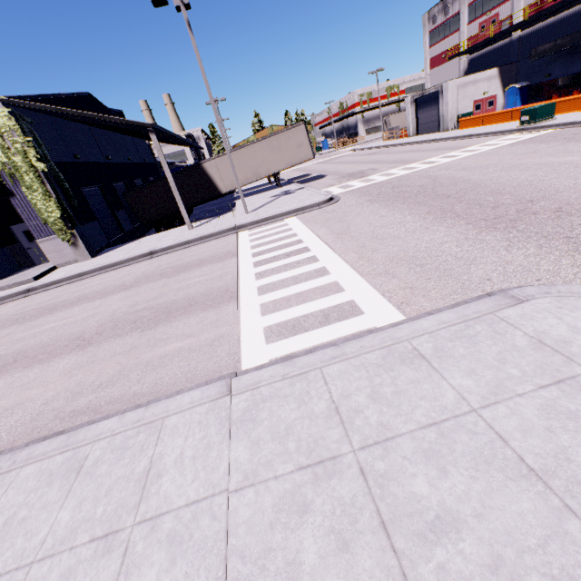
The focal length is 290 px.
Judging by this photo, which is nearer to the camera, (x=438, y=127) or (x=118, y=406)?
(x=118, y=406)

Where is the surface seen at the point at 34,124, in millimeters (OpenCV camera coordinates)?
(-13373, -8639, 15148)

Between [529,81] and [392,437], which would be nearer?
[392,437]

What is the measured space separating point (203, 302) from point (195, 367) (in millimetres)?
2720

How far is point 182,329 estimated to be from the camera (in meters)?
6.51

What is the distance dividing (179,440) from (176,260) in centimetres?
992

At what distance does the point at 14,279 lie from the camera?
15422mm

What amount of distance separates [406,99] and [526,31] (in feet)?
41.2

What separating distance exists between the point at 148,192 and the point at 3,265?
1031 centimetres

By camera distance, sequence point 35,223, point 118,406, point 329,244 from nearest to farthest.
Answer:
point 118,406, point 329,244, point 35,223

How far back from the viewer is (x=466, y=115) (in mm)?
31719

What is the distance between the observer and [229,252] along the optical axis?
11258 millimetres

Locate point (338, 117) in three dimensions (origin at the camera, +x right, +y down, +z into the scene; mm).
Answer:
(13002, -47179, 79250)

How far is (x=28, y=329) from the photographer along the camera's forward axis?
908 centimetres

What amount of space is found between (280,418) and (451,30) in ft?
180

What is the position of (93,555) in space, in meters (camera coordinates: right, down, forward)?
(-1.72, 2.30, 2.53)

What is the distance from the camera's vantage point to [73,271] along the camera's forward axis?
14344mm

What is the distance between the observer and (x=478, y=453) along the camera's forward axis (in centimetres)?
249

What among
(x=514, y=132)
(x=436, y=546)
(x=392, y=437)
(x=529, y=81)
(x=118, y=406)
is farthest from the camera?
(x=529, y=81)

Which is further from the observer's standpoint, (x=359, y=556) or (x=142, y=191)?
(x=142, y=191)

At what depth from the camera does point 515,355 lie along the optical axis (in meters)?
3.30

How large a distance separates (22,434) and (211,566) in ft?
14.4

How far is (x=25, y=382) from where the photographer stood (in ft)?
20.1
